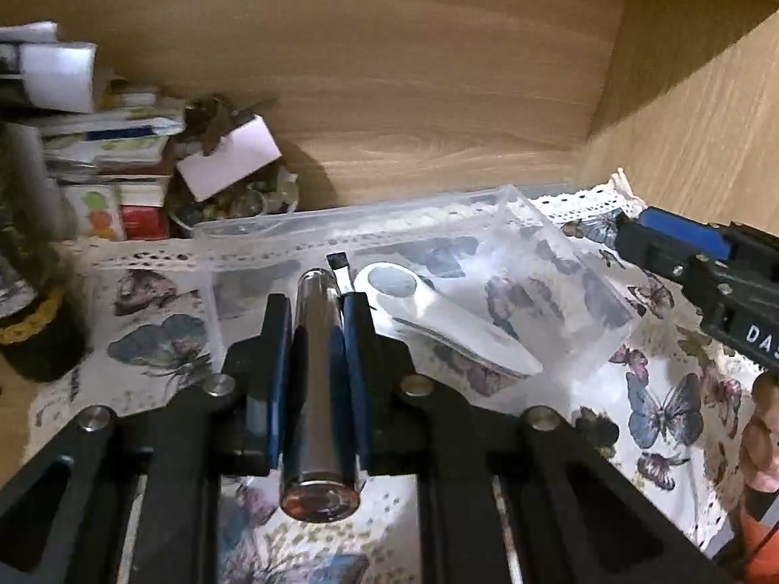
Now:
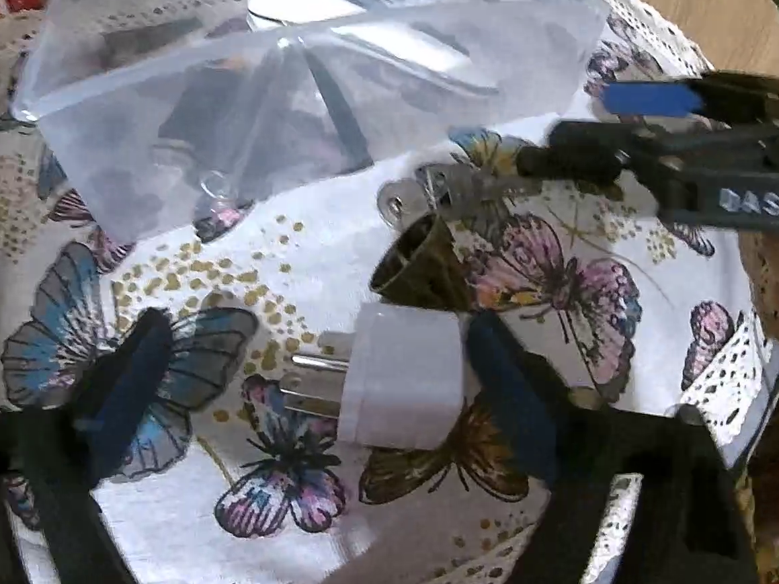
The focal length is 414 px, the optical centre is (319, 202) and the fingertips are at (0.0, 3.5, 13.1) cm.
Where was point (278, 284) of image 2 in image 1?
[383, 538]
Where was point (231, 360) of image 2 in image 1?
out of view
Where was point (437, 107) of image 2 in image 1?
[494, 390]
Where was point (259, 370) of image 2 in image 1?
out of view
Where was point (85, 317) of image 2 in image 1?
[243, 555]
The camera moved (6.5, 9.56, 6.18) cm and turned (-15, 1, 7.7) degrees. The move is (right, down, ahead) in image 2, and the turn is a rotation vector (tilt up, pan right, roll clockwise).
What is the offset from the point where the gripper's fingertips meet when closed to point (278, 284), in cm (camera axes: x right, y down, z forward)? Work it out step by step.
Same point in image 1: (383, 538)
Lens distortion: too large to triangulate
Depth by eye ≈ 14.1 cm
Right of the camera = (x - centre x) × depth / focal length = (278 - 319) × 14.1 / 414 = -1.4 cm
Down from the camera = (y - centre y) × depth / focal length = (284 - 202) × 14.1 / 414 = 2.8 cm
From the fingertips = (right, down, depth) - fingertips = (-1.4, 2.8, 14.1) - (0.0, 3.5, 13.1) = (-1.4, -0.7, 1.0) cm
Between the fingers? maybe
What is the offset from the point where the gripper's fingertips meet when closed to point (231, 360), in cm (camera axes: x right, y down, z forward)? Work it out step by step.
Same point in image 1: out of view, so can't triangulate
Depth by eye ≈ 12.4 cm
Right of the camera ≈ -2.8 cm
Down from the camera ≈ 5.1 cm
From the fingertips = (right, down, depth) - fingertips = (-2.8, 5.1, 12.4) - (0.0, 3.5, 13.1) = (-2.8, 1.6, -0.7) cm
Between the fingers? maybe
